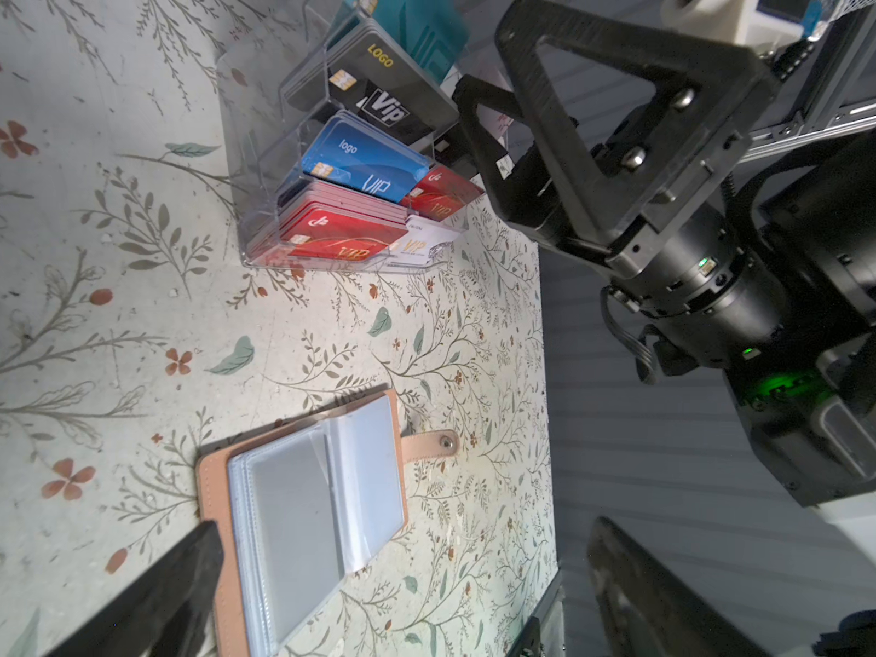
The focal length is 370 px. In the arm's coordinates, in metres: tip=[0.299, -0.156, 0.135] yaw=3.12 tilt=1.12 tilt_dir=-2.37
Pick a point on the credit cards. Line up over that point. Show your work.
Credit cards: pixel (357, 165)
Going straight down, the gripper lands at: (166, 492)
Error right in the picture ~ 0.044 m
Error up in the picture ~ 0.150 m
Picture right, in the arm's axes = (cos(yaw), sin(yaw)) = (cos(3.12), sin(3.12)) = (-1.000, 0.022)
Picture up, in the arm's axes = (-sin(yaw), cos(yaw)) = (-0.022, -1.000)
Move = error right * picture right + error up * picture up = 0.044 * (-1.000, 0.022) + 0.150 * (-0.022, -1.000) = (-0.047, -0.149) m
New position = tip + move = (0.299, -0.156) + (-0.047, -0.149) = (0.252, -0.305) m
Length of the move = sqrt((-0.047)**2 + (-0.149)**2) = 0.156 m
Lined up before moving (within 0.02 m)? 0.156 >= 0.02, so no
